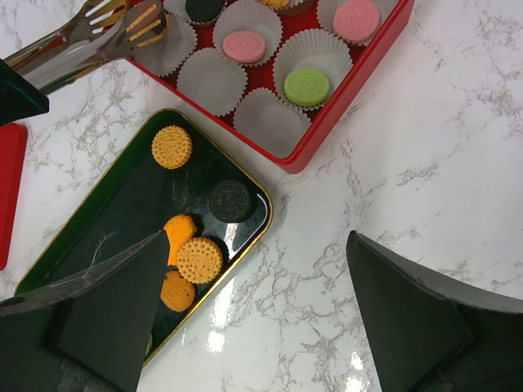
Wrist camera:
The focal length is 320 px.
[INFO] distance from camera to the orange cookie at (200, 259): 13in.
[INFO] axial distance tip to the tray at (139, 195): 6in.
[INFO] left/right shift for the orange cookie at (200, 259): Left: 2in.
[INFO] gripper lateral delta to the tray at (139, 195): Left: 5in.
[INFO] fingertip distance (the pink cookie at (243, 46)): 10in.
